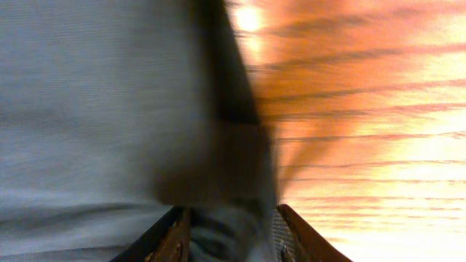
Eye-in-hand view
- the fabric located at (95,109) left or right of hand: left
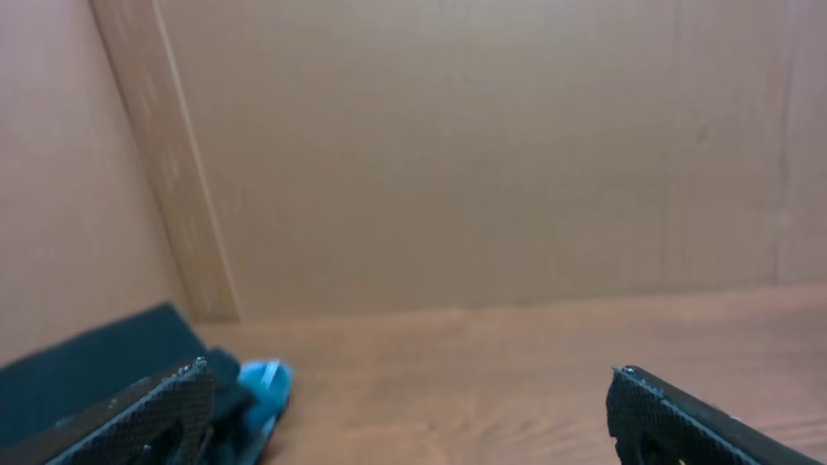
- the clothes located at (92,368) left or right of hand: left
